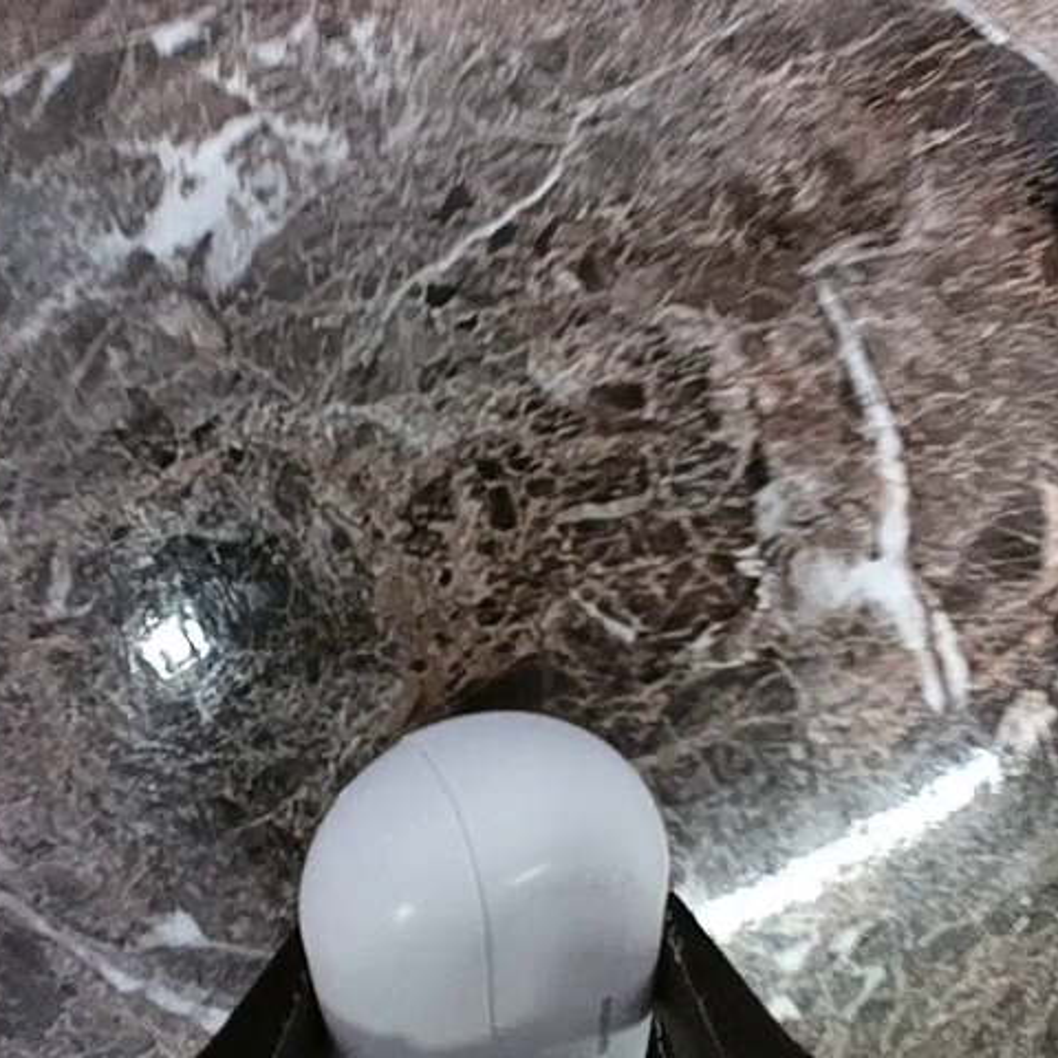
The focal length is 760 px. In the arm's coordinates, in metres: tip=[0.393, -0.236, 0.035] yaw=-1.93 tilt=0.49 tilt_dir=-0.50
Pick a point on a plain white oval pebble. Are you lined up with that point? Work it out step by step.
Plain white oval pebble: pixel (488, 884)
Where the gripper would land: (498, 932)
Error right in the image ≈ -0.004 m
Error up in the image ≈ 0.021 m
Image right, in the arm's axes = (cos(yaw), sin(yaw)) = (cos(-1.93), sin(-1.93)) = (-0.352, -0.936)
Image up, in the arm's axes = (-sin(yaw), cos(yaw)) = (0.936, -0.352)
Move = error right × image right + error up × image up = -0.004 × (-0.352, -0.936) + 0.021 × (0.936, -0.352) = (0.021, -0.004) m
Target = tip + move = (0.393, -0.236) + (0.021, -0.004) = (0.414, -0.240) m
Distance to move = √(0.021² + (-0.004)²) = 0.021 m
Lined up (within 0.02 m)? 0.021 ≥ 0.02, so no
